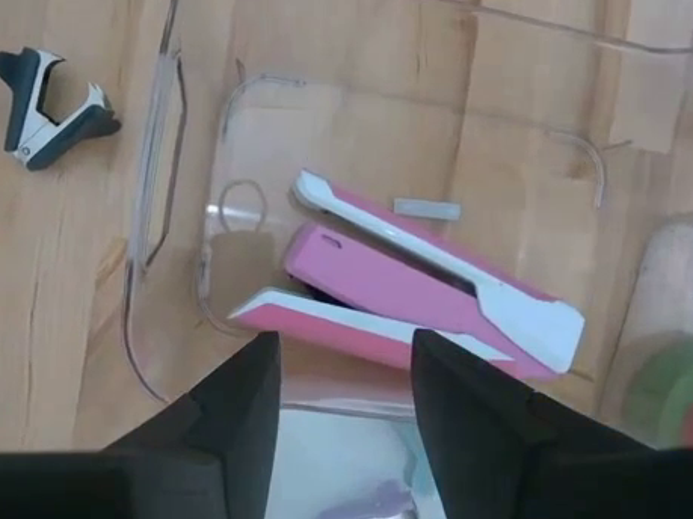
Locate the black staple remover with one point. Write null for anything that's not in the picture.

(x=56, y=141)

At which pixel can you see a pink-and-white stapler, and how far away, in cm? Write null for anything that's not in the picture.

(x=414, y=287), 24.8 cm

